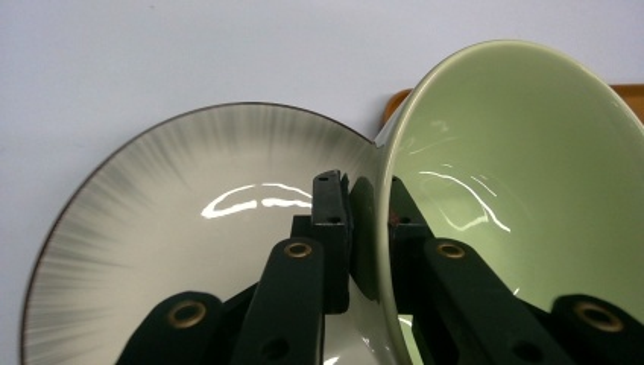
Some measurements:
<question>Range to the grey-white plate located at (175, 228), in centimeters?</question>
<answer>16.2</answer>
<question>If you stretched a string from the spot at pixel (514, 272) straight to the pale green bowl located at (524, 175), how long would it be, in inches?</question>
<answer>2.0</answer>
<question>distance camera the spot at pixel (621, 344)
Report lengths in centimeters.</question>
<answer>5.1</answer>
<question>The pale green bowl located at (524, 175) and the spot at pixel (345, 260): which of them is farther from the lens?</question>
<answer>pale green bowl located at (524, 175)</answer>
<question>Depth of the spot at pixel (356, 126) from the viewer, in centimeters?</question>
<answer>22.2</answer>
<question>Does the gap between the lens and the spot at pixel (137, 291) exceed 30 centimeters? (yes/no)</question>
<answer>no</answer>
